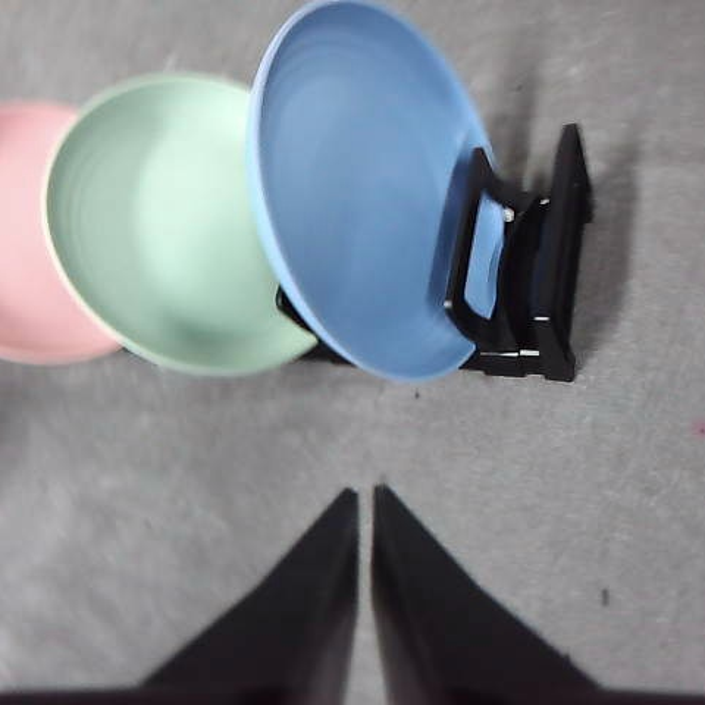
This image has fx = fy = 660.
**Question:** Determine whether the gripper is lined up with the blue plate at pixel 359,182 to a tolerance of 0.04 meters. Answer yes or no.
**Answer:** yes

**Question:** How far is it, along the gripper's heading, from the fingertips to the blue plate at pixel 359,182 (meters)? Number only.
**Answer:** 0.269

